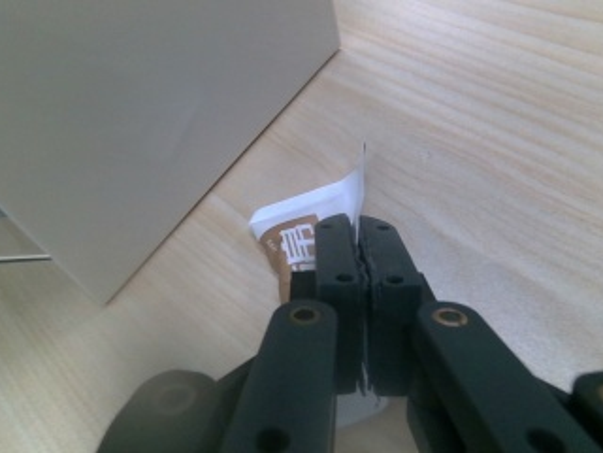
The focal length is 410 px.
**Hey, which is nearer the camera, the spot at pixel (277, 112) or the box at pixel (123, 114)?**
The box at pixel (123, 114)

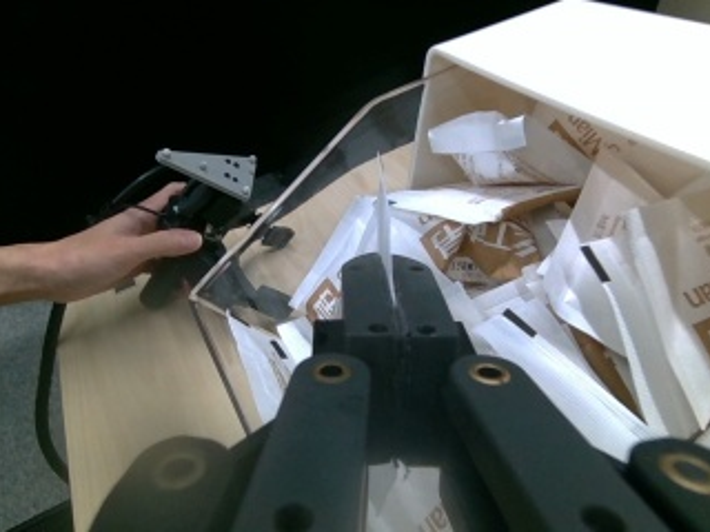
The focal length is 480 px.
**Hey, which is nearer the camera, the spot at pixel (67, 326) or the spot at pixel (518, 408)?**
The spot at pixel (518, 408)

